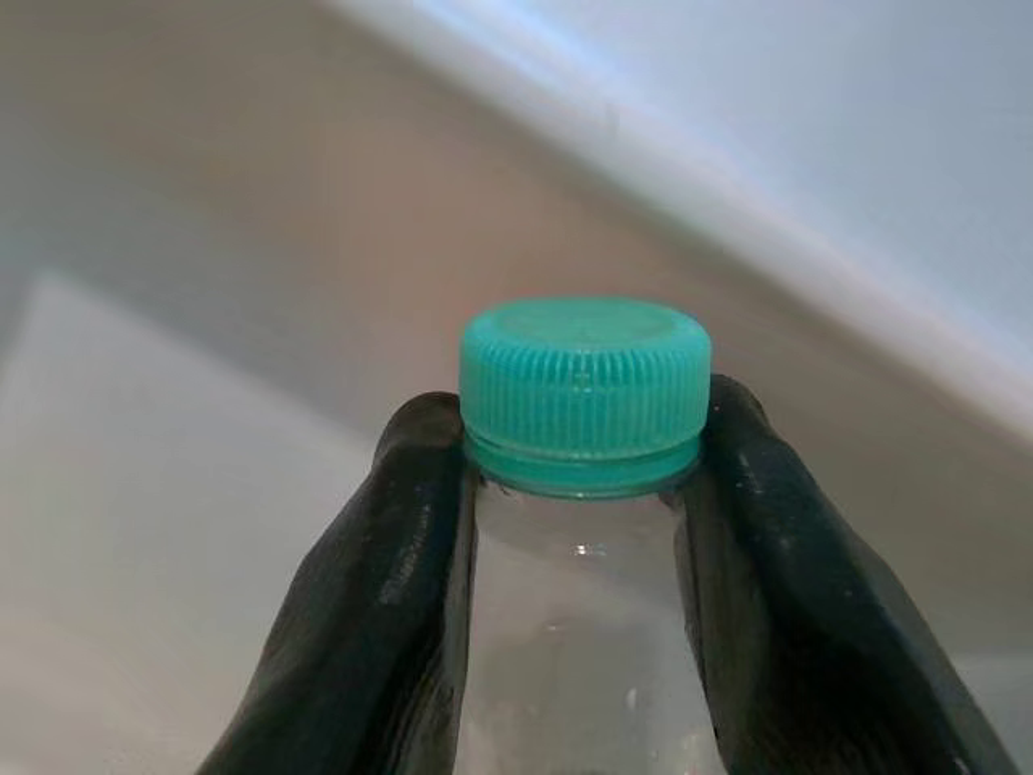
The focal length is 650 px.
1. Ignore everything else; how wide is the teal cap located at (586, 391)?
Around 2.8 cm.
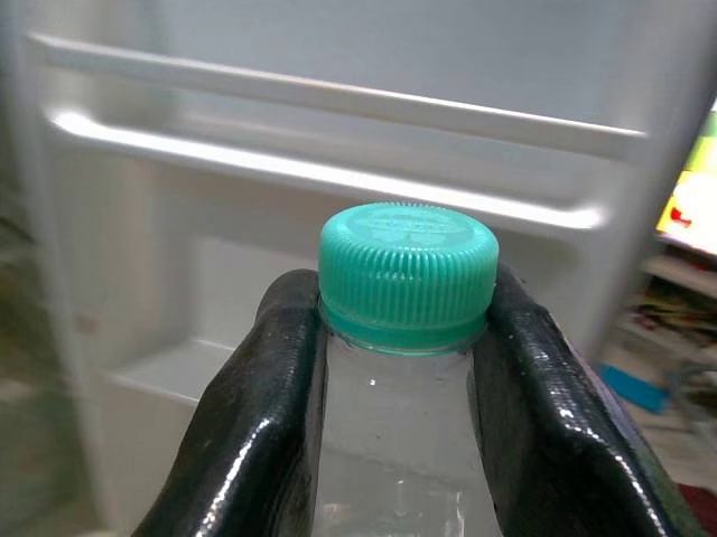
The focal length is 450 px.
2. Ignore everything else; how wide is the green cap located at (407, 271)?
Around 2.9 cm.
